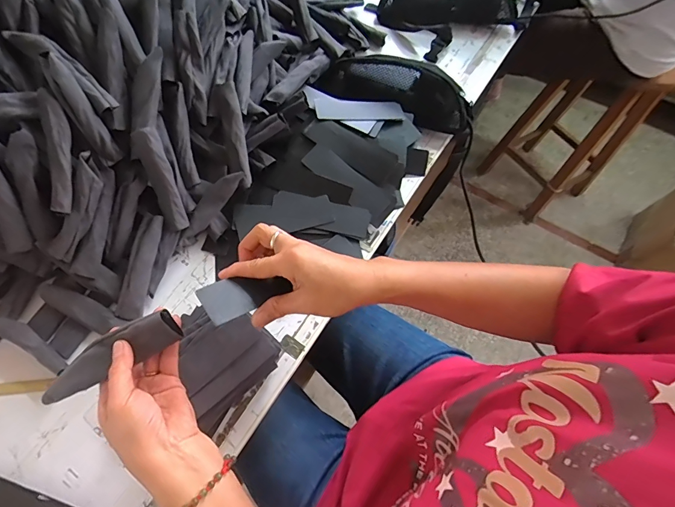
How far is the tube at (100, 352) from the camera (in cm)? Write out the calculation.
Edge pixels: (41, 397), (180, 327)
Actual size: about 15.0 cm
Apparent size = sqrt((180 - 41)^2 + (397 - 327)^2) = 156 px
Focal length: about 390 px
Depth = focal length * actual size / apparent size = 390 * 15.0 / 156 = 37.5 cm
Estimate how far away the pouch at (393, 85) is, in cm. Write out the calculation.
Edge pixels: (330, 66), (471, 116)
Actual size: about 27.4 cm
Apparent size = sqrt((471 - 330)^2 + (116 - 66)^2) = 150 px
Depth = focal length * actual size / apparent size = 390 * 27.4 / 150 = 71.2 cm
